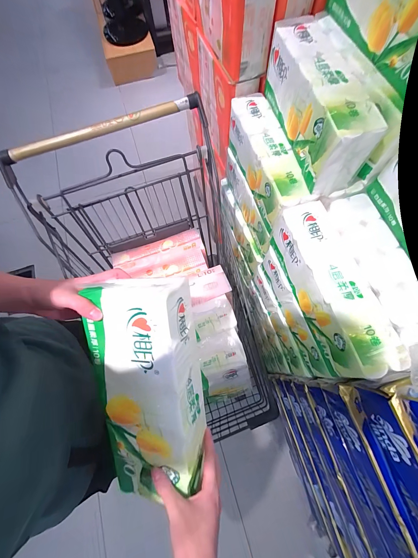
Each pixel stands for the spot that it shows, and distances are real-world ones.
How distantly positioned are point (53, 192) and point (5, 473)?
0.58 metres

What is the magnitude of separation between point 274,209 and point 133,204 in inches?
15.41

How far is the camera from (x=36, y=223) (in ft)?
2.06

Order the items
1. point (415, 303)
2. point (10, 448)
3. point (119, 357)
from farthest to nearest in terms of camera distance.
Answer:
1. point (415, 303)
2. point (119, 357)
3. point (10, 448)

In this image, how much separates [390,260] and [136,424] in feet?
1.74

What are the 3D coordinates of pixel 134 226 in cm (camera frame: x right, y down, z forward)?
(-22.7, -15.9, 74.3)

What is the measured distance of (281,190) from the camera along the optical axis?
52.6cm

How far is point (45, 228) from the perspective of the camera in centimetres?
66.1

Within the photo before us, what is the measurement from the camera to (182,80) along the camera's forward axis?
0.98 meters

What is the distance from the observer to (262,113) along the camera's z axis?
61.3 centimetres

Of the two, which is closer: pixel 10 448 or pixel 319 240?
pixel 10 448

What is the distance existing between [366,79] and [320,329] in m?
0.47

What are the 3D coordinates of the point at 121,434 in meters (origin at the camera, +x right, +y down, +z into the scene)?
(-0.137, 0.242, 0.378)

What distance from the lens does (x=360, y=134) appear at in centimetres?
39.4

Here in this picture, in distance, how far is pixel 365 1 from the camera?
1.385 ft

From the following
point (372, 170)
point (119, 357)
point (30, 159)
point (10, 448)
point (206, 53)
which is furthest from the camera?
point (206, 53)

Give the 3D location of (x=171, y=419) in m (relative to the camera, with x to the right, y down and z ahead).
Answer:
(-0.052, 0.196, 0.340)

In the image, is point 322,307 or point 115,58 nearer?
point 322,307

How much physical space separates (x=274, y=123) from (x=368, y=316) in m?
0.49

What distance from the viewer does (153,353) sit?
32.2cm

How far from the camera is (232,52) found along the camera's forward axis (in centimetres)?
57.5

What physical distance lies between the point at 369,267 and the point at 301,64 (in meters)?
0.41

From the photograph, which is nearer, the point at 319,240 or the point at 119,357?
the point at 119,357
